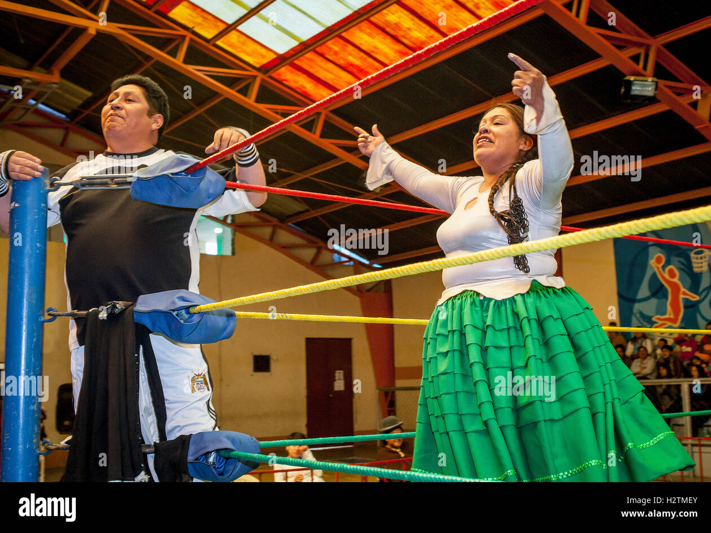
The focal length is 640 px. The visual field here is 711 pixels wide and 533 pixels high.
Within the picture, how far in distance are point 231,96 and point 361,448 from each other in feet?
20.6

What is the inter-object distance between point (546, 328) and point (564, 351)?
0.06 metres

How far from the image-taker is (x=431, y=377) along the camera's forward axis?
60.2 inches

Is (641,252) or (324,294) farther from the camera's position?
(324,294)

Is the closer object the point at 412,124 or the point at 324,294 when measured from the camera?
the point at 412,124

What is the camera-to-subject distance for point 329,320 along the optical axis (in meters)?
1.73

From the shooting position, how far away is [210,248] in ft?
38.6

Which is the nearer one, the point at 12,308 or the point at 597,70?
the point at 12,308

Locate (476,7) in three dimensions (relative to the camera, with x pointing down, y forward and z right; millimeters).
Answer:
(-2476, 6124, 1155)

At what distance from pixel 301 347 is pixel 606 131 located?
7.18 metres

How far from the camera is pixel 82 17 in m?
7.79

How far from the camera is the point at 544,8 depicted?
5.44m

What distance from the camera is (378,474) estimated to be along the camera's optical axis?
1.19 metres

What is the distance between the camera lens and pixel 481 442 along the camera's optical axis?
1.38m

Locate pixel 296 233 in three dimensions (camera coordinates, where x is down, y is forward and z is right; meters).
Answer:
(-0.65, 12.54, -1.15)

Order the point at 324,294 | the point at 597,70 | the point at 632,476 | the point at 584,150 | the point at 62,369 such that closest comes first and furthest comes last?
the point at 632,476
the point at 597,70
the point at 584,150
the point at 62,369
the point at 324,294

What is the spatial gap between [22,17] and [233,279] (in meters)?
5.27

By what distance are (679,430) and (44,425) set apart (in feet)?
26.5

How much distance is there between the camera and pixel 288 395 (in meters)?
12.1

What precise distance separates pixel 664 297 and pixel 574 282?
1.40m

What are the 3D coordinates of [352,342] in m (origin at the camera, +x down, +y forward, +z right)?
(1.55, 13.03, -0.07)

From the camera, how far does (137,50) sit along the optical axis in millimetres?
8558

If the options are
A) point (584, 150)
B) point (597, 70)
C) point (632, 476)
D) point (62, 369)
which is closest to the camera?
point (632, 476)
